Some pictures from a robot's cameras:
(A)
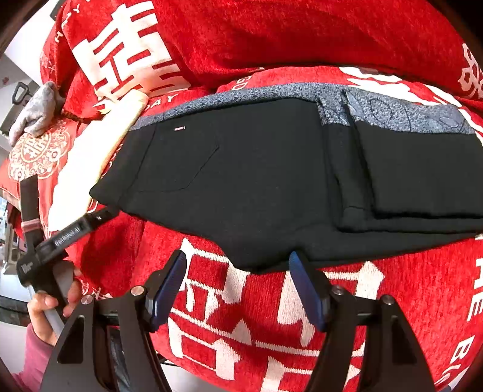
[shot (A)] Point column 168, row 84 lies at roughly 0.382 m from the camera.
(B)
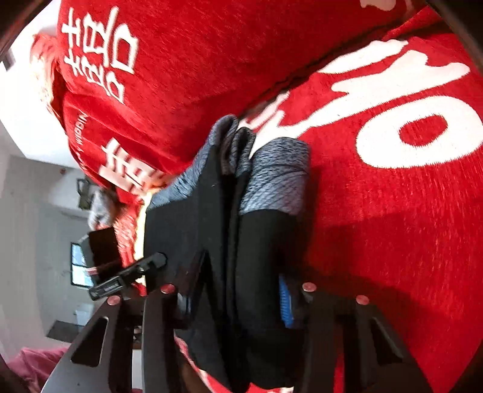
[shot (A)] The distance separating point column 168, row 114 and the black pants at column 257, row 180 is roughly 0.194 m.
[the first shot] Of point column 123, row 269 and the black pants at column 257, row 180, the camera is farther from point column 123, row 269.
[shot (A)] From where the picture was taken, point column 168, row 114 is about 0.253 m away.
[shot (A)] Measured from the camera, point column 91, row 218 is 0.148 m away.
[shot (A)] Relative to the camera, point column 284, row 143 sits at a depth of 0.167 m.
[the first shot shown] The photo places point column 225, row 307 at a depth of 0.139 m.
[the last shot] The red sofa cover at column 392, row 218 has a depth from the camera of 0.085 m.
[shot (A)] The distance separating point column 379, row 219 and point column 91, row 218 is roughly 0.258 m.
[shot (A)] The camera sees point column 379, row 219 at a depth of 0.103 m.
